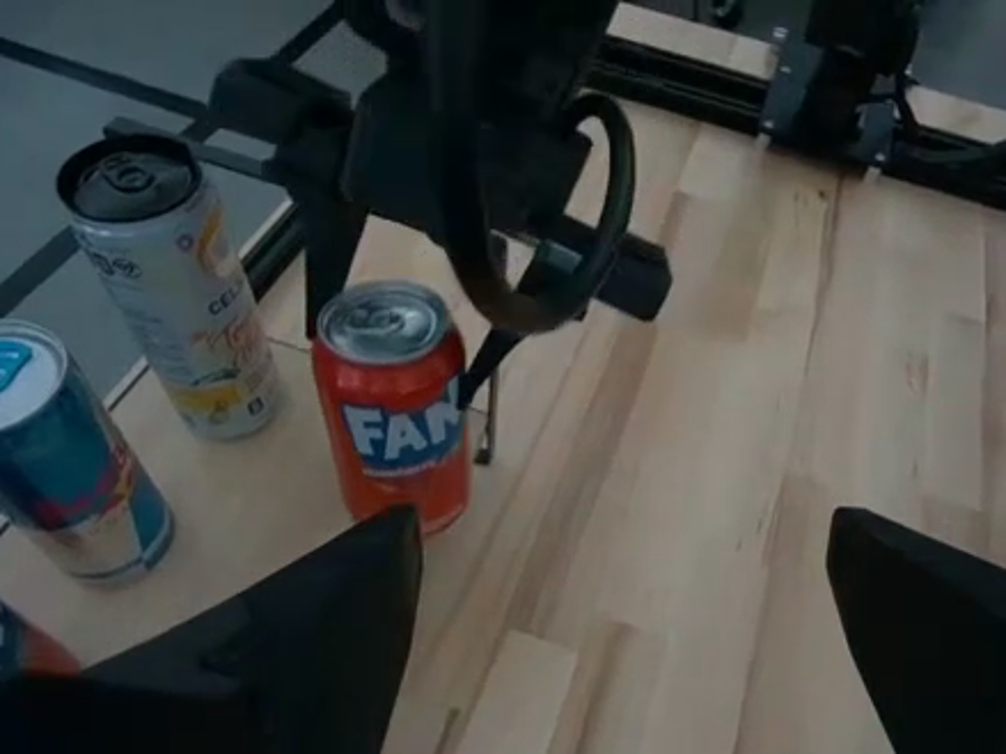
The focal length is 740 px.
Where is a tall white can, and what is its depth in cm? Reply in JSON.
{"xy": [173, 289], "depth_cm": 31.4}
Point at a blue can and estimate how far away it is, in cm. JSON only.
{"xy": [37, 448], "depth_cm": 26.6}
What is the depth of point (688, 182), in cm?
66.8
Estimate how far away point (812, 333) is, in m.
0.576
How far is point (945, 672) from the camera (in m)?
0.082
